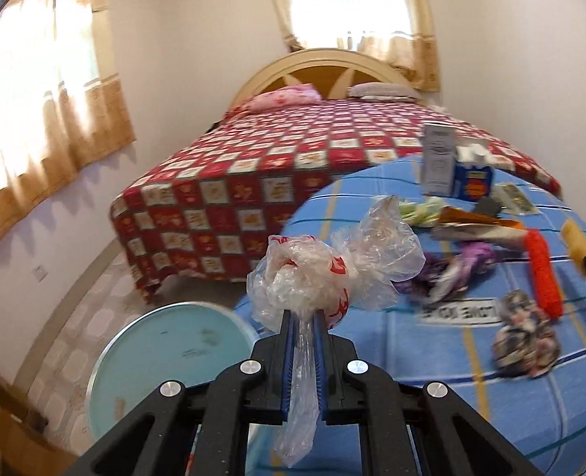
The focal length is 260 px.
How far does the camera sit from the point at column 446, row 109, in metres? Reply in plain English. The distance between the lens and the point at column 446, row 109 is 2.089 metres.
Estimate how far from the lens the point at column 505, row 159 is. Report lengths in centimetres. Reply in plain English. The point at column 505, row 159 appears at a camera distance of 55.3 centimetres.
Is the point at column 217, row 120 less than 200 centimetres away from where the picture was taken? no
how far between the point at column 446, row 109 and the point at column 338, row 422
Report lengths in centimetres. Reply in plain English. The direct distance between the point at column 446, row 109 and the point at column 338, row 422 works out to 291.9 centimetres.
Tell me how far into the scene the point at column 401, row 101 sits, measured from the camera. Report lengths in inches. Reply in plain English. The point at column 401, row 101 is at a depth of 72.5 inches.
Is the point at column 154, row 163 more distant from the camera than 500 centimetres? no
